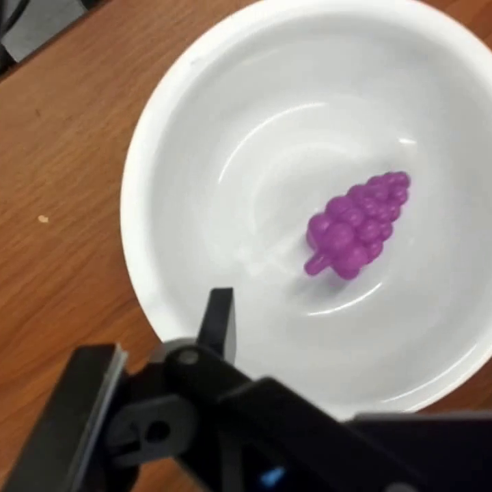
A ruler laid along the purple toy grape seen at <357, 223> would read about 0.081 meters.
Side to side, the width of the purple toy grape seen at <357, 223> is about 0.041 meters.
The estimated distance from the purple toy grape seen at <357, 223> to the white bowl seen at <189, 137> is 0.099 meters.
